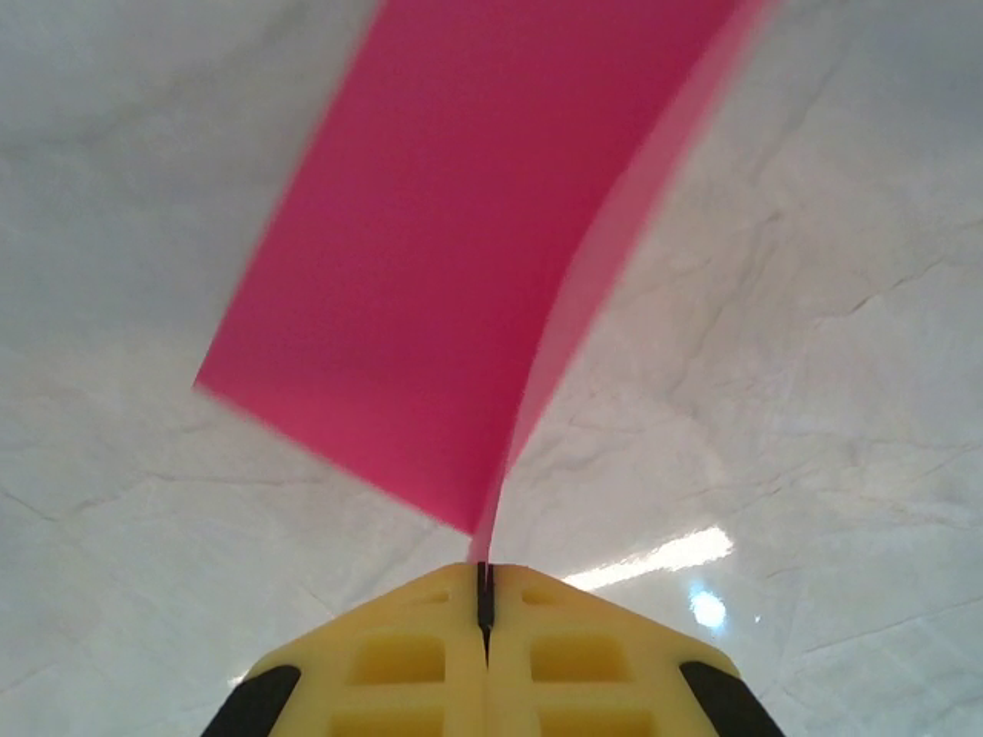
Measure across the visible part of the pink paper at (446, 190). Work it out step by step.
Actual span ≈ 12.3 cm
Edge pixels: (321, 127), (615, 275)
Span in pixels = √((615 - 321)² + (275 - 127)²) = 329 px
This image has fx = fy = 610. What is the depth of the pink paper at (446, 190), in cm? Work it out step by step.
Distance = focal length × actual span / span in pixels = 610 × 12.3 / 329 = 22.8 cm
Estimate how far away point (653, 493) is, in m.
0.244
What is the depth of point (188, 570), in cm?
21.4
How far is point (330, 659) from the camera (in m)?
0.064
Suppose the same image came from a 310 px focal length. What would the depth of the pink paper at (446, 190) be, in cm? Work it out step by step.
Distance = focal length × actual span / span in pixels = 310 × 12.3 / 329 = 11.6 cm
